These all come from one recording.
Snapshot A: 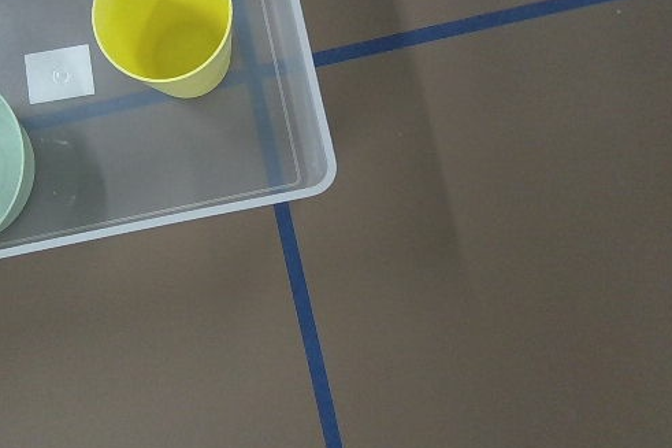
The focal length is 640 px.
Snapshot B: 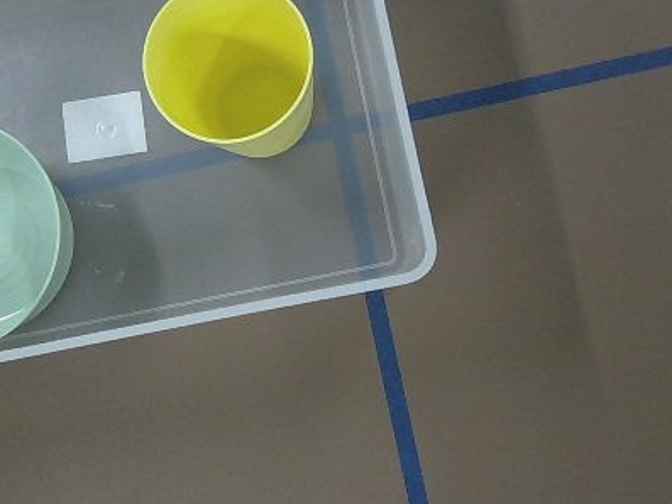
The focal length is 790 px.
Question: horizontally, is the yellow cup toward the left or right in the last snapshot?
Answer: Left.

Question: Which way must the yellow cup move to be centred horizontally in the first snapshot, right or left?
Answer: Right.

